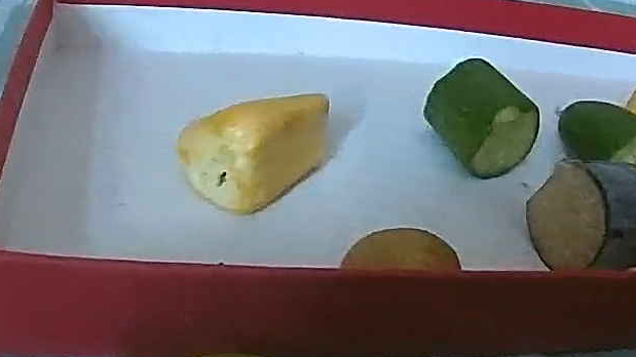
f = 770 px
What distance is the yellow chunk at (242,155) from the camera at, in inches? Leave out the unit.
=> 8.7
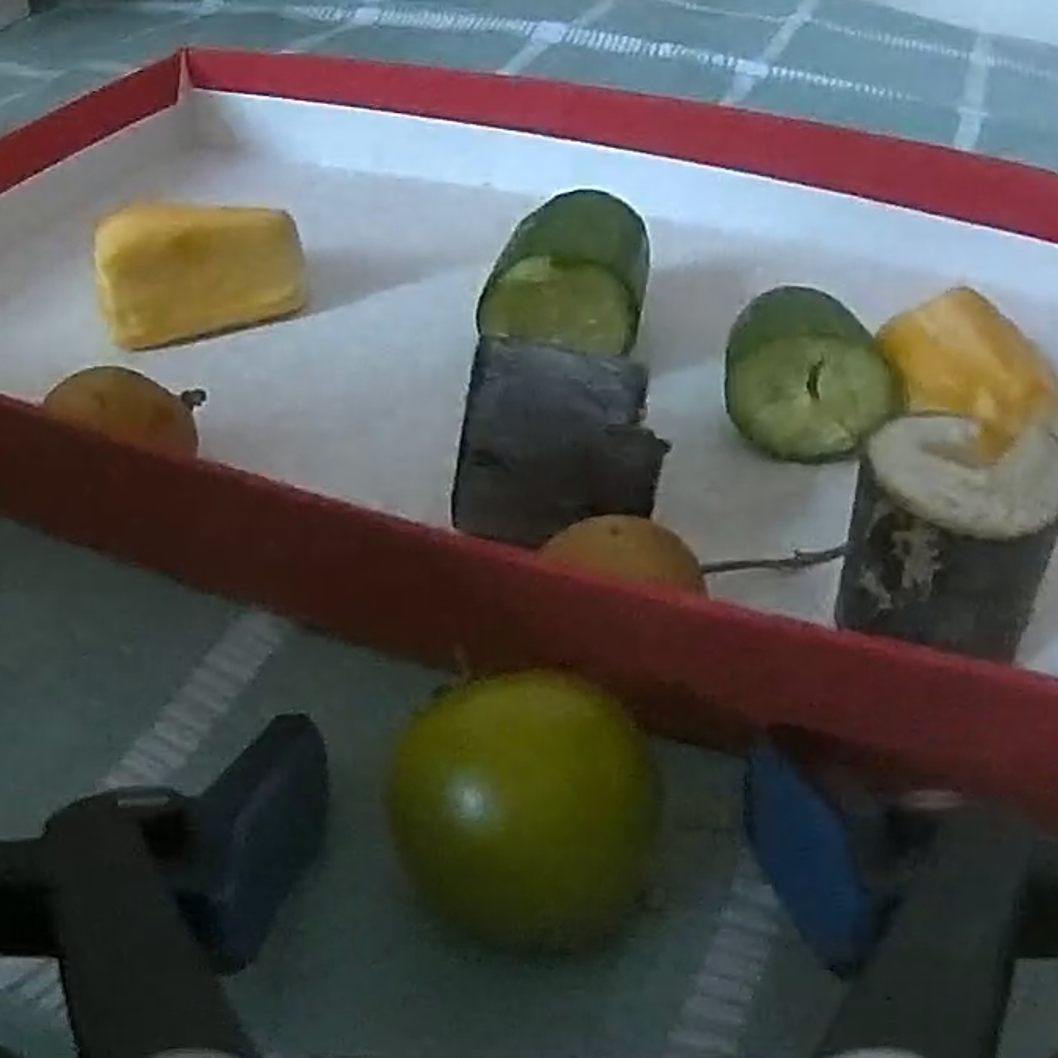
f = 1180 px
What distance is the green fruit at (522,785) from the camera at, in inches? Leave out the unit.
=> 5.2
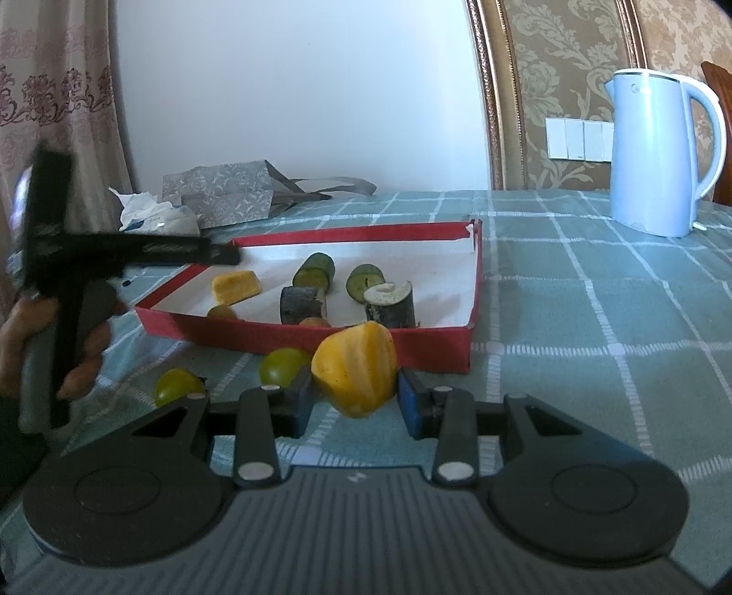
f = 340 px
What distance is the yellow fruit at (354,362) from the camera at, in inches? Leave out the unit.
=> 4.8
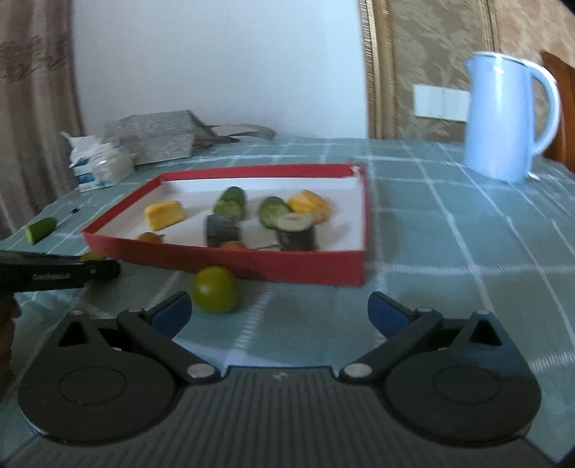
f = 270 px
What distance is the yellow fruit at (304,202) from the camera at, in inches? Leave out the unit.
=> 10.8
